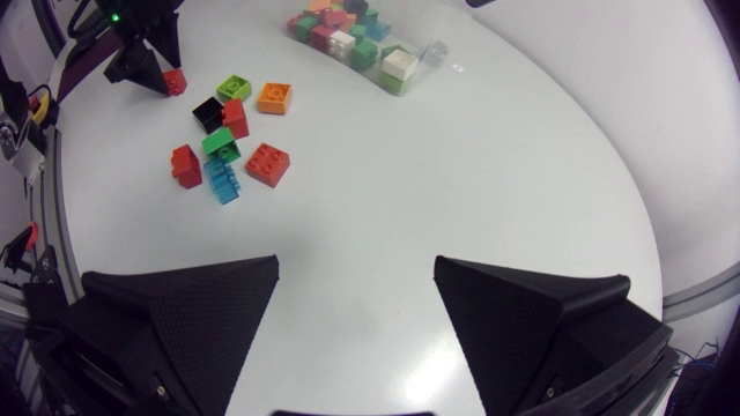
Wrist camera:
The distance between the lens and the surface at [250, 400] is 0.160 m.
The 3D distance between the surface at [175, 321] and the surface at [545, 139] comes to 0.467 m.
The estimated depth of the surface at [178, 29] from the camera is 0.357 m.
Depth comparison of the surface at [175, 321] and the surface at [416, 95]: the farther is the surface at [416, 95].
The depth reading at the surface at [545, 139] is 0.340 m.
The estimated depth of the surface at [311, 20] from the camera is 0.298 m.
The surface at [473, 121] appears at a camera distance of 0.323 m.
